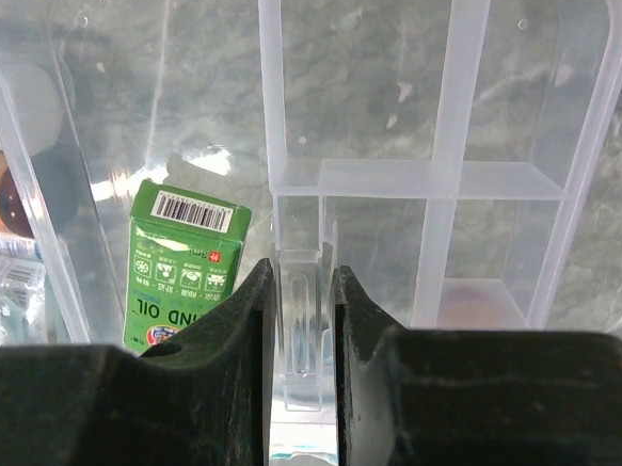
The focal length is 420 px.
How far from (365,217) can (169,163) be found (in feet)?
0.381

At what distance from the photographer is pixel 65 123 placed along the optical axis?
0.769ft

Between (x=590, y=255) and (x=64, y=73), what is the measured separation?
0.308 metres

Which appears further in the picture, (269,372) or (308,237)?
(308,237)

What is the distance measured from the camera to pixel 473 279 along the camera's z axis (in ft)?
0.777

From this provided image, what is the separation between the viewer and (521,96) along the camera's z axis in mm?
203

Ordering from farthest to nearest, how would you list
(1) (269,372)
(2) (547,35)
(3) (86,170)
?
(3) (86,170) > (2) (547,35) > (1) (269,372)

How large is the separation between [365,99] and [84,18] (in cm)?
15.5

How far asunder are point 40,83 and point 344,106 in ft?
0.513

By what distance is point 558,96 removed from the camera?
20.1 centimetres

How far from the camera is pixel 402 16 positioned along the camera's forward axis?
19.9 centimetres

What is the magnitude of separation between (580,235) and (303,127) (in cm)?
16.1

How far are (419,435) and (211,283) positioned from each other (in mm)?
100

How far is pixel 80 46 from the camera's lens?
0.227 meters

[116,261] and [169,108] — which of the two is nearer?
[169,108]

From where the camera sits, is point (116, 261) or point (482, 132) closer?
point (482, 132)

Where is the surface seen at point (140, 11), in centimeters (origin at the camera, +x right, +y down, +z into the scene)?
(-8.9, -11.5, 21.6)

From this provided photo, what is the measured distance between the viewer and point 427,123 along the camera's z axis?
214 mm

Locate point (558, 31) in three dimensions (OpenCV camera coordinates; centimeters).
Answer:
(11.8, -9.6, 19.2)

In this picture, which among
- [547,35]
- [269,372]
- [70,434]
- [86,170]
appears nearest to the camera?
[70,434]

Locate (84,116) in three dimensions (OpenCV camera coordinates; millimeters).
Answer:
(-129, -66, 240)

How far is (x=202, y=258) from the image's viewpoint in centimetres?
12.7

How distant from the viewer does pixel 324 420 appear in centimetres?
18.4
